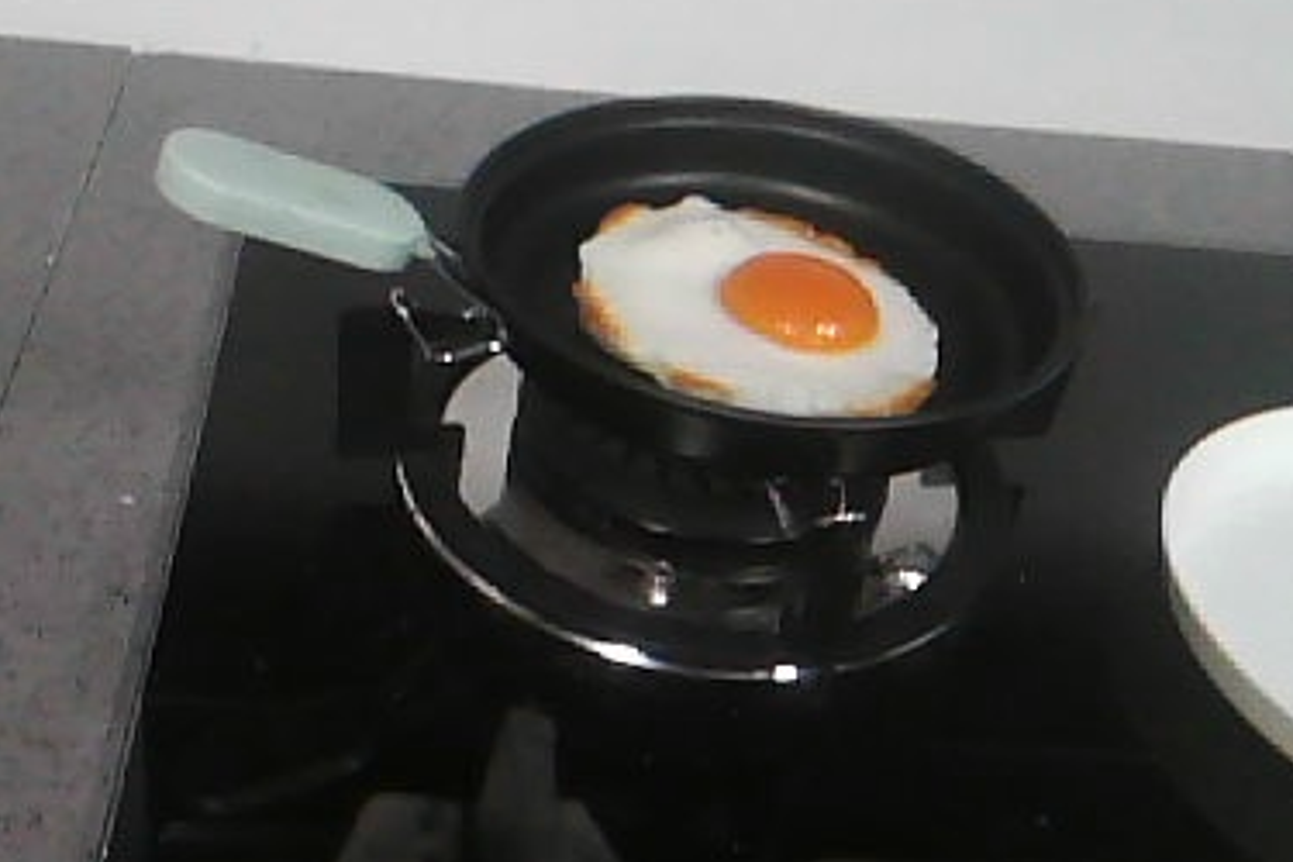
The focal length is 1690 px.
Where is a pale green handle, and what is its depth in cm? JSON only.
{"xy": [294, 198], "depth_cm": 39.3}
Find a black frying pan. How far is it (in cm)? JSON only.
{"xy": [998, 287], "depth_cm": 45.9}
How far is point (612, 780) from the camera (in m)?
0.408
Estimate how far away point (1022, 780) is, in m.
0.419
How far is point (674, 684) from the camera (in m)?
0.434
